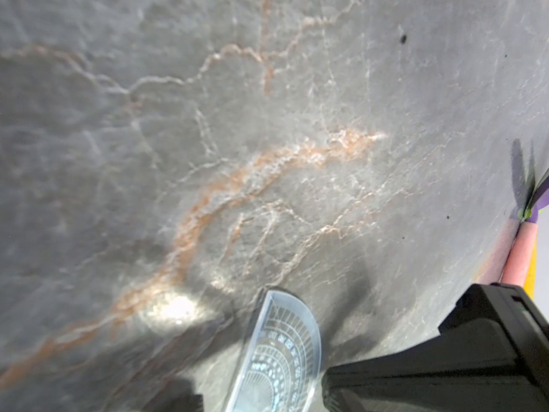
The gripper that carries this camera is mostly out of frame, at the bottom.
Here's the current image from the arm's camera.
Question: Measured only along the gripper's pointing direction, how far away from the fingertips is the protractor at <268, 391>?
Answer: 2.1 centimeters.

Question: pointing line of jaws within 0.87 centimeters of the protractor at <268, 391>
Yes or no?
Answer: No

